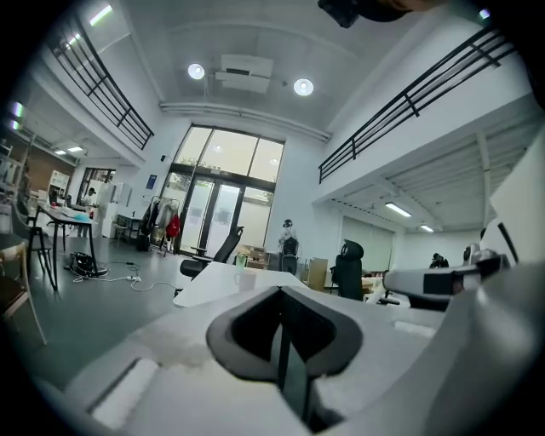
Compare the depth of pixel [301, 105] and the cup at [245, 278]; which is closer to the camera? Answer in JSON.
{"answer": "cup at [245, 278]"}
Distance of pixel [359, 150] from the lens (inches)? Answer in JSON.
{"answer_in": 86.9}
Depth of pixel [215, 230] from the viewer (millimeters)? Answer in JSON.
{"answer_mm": 3466}
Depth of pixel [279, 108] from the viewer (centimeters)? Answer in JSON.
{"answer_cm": 344.5}
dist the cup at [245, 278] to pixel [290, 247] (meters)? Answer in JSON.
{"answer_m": 2.037}
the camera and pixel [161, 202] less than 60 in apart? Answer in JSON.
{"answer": false}
